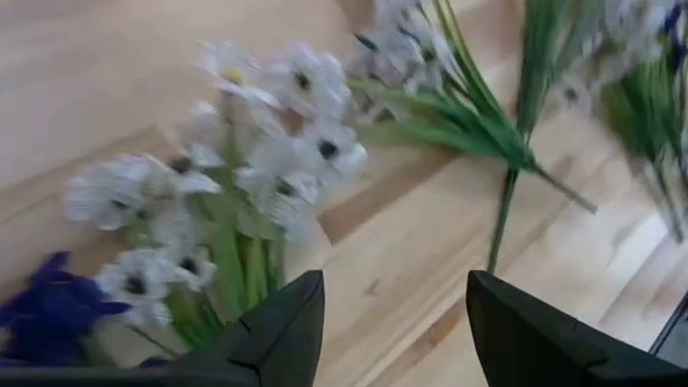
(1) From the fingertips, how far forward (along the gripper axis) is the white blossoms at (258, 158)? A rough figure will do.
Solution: 8 cm.
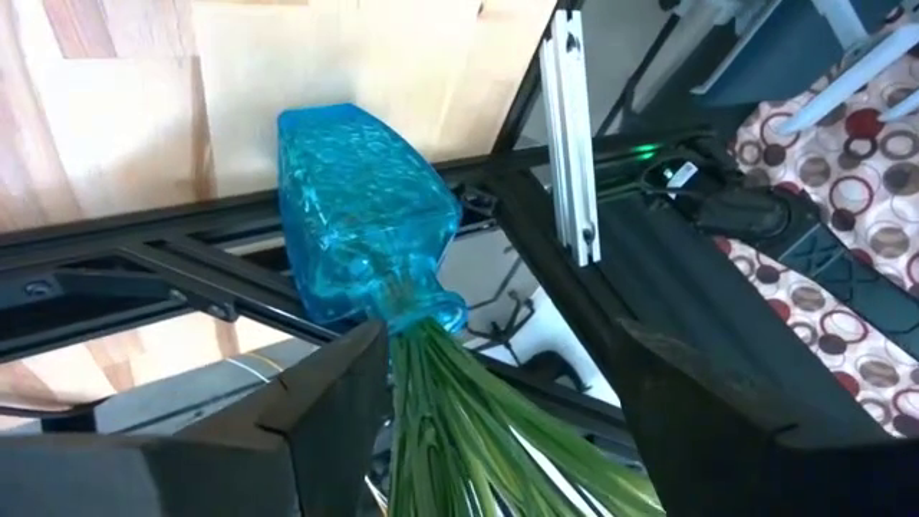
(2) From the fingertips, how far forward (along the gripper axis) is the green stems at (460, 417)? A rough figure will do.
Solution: 3 cm.
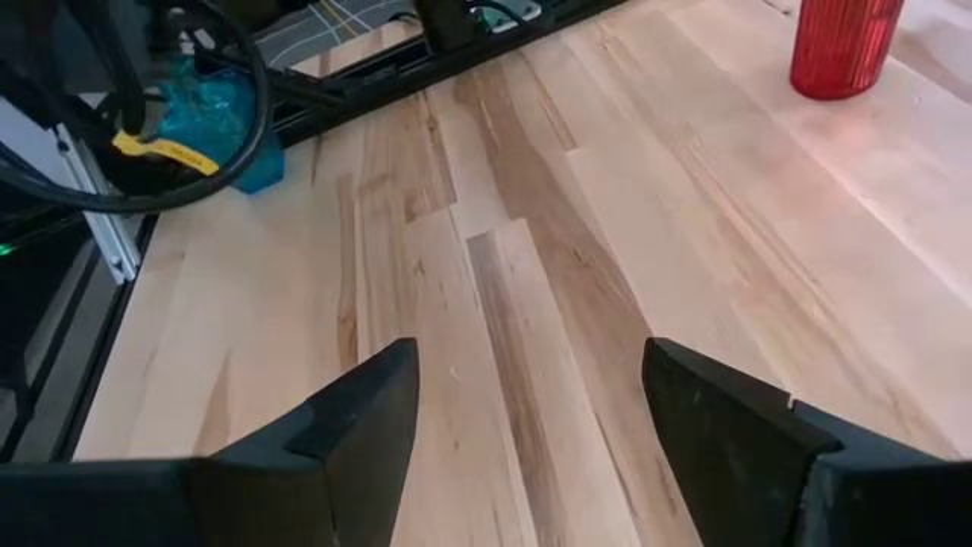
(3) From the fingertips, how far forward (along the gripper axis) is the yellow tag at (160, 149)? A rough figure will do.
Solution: 33 cm.
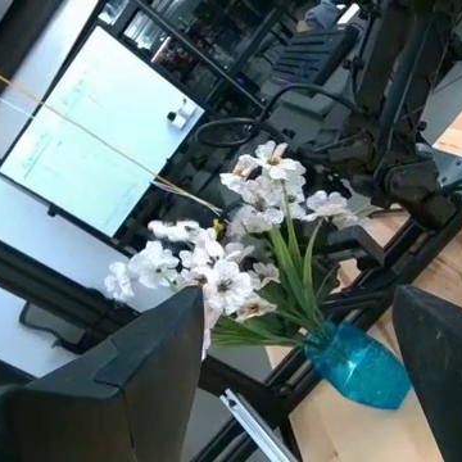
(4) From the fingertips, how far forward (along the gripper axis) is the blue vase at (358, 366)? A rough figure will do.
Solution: 26 cm.
